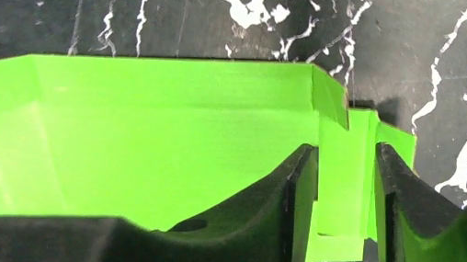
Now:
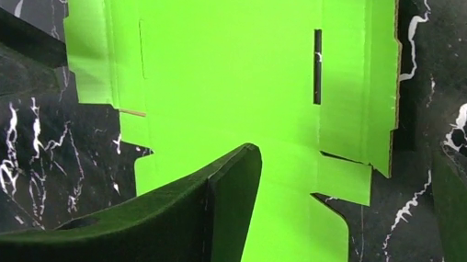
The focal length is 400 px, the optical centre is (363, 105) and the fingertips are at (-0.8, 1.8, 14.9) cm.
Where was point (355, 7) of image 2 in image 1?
[358, 131]
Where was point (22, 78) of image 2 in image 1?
out of view
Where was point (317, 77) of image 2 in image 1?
[316, 180]
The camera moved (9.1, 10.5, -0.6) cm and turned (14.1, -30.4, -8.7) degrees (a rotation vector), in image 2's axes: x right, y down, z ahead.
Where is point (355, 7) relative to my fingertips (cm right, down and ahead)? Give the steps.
Same point in image 1: (358, 131)
Lens distortion: small
Without the rotation = (358, 131) rotated by (-14.1, 30.4, 8.7) degrees = (584, 265)
Shift in y = 265 - 7 = 258 px
Pixels from centre = 265 - 105 = 160 px
Depth = (focal length * move down - pixels from centre * move ahead) / shift = (400 * 10.5 - 160 * (-0.6)) / 258 = (4200 - (-96)) / 258 = 4296 / 258 = 16.7 cm
Right of the camera = (x - centre x) * depth / focal length = (355 - 363) * 16.7 / 400 = -0.3 cm
Down from the camera = (y - centre y) * depth / focal length = (7 - 105) * 16.7 / 400 = -4.1 cm
From the fingertips = (right, down, depth) - fingertips = (-0.3, -4.1, 16.7) - (-0.8, 1.8, 14.9) = (0.5, -5.9, 1.8) cm
Would the fingertips close on that exact spot? no
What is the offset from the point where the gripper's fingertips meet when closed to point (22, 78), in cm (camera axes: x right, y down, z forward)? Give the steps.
Same point in image 1: out of view, so can't triangulate
Estimated depth: about 20.2 cm
Right of the camera: about -17.5 cm
Down from the camera: about -1.4 cm
From the fingertips = (right, down, depth) - fingertips = (-17.5, -1.4, 20.2) - (-0.8, 1.8, 14.9) = (-16.7, -3.2, 5.3) cm
Would the fingertips close on that exact spot? no
